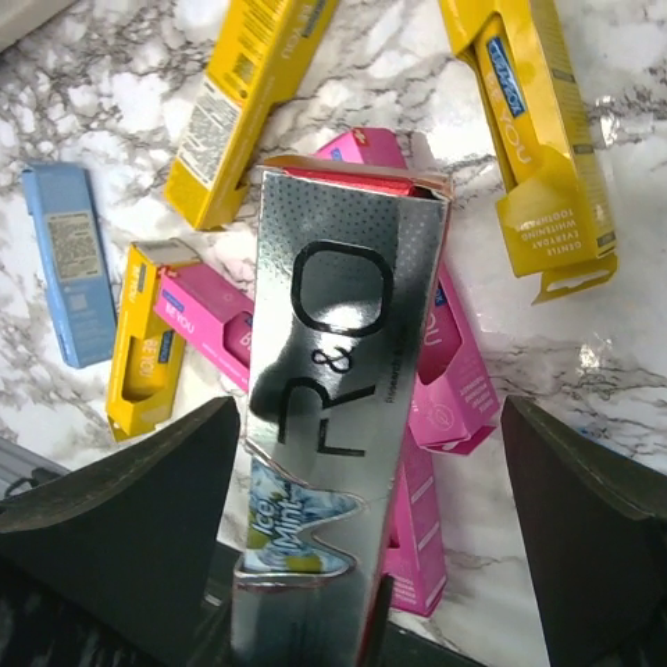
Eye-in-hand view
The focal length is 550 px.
(1) to bring the yellow carton seen at column 555, row 214 to the pink carton seen at column 206, row 309, closer to camera or farther from camera? Return JSON.
Solution: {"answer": "farther"}
(2) The yellow carton seen at column 555, row 214 is the destination. Which way should the pink carton seen at column 206, row 309 be pushed: left or right? Return JSON.
Solution: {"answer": "right"}
